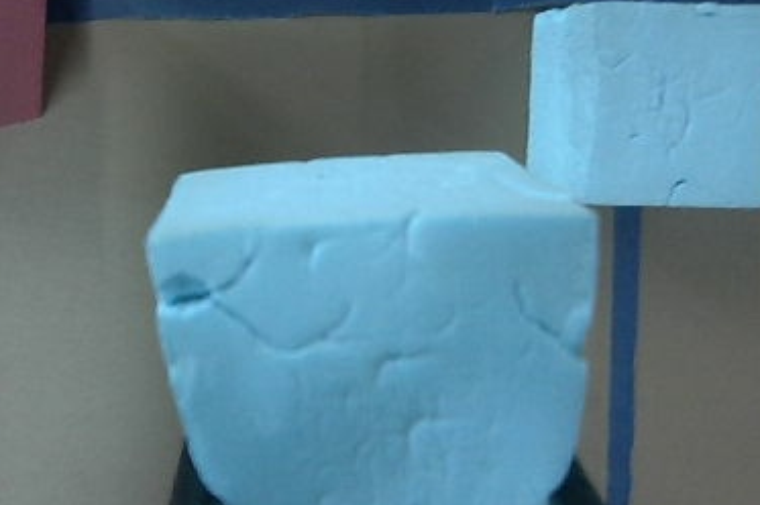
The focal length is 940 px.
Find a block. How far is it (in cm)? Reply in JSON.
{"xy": [375, 316], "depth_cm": 12.8}
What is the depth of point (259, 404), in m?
0.130
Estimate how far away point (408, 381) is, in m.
0.129
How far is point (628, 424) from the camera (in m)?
0.346
